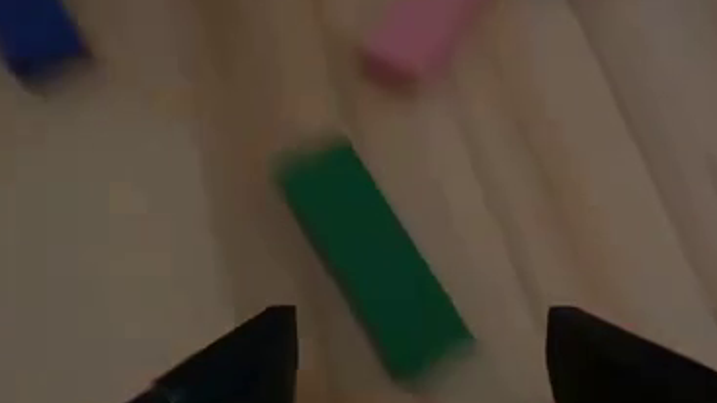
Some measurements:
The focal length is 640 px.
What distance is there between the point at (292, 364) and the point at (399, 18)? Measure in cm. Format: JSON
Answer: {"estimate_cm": 14.3}
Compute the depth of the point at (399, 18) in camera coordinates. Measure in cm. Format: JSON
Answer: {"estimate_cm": 21.1}
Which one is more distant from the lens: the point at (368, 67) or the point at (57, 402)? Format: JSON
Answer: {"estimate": "point at (368, 67)"}
